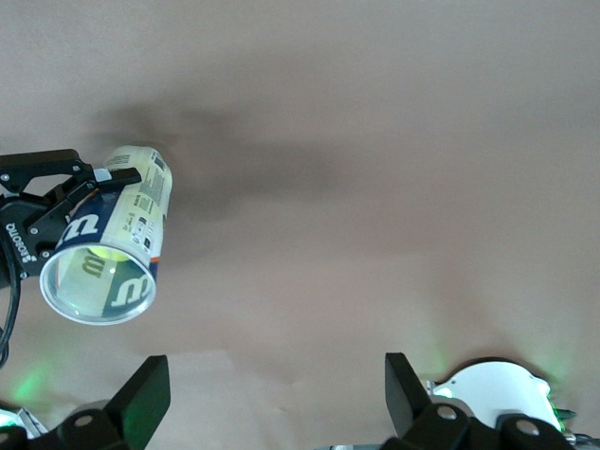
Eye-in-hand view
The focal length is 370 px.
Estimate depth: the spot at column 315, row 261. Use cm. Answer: 53.5
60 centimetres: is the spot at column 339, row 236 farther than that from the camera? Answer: No
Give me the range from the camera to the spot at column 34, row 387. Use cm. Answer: 76.0
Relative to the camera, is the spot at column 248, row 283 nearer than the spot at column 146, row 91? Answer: No
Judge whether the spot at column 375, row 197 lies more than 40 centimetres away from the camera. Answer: Yes
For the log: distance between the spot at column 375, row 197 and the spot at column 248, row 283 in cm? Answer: 23.6
